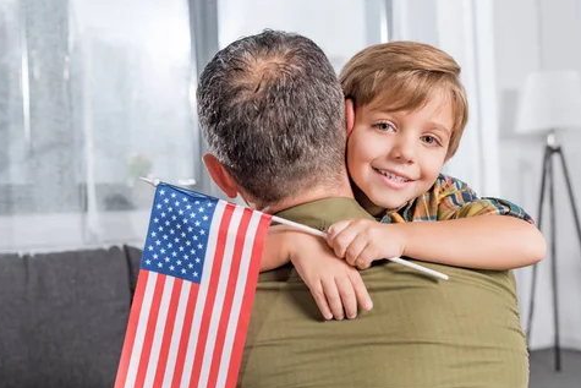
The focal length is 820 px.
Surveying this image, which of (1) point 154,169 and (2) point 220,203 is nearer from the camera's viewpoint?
(2) point 220,203

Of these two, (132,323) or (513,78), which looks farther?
(513,78)

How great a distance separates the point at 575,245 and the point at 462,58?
1.18 meters

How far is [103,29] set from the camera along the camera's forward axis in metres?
3.27

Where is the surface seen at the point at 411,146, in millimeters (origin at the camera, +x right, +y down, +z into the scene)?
(165, -65, 1127)

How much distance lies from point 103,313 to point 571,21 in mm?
3056

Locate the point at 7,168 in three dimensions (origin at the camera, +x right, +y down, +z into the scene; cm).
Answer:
(-105, -10, 304)

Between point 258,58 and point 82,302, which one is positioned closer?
point 258,58

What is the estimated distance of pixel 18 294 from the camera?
2.47 metres

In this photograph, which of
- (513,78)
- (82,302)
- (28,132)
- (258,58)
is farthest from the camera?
(513,78)

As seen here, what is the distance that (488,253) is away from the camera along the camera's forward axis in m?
0.94

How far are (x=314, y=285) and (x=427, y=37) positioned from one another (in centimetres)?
353

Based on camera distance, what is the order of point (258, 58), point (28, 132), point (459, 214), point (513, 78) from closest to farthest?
point (258, 58) < point (459, 214) < point (28, 132) < point (513, 78)

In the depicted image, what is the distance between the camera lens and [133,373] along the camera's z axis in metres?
0.95

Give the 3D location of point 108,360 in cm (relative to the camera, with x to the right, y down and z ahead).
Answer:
(-58, 53, 258)

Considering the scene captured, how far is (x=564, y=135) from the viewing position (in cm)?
446

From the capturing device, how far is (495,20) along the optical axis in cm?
448

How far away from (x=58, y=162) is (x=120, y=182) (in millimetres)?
275

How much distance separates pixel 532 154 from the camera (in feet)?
15.0

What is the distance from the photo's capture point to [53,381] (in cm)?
247

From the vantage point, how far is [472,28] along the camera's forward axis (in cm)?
434

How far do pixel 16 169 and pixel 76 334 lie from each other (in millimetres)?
818

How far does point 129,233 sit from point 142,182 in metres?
0.21
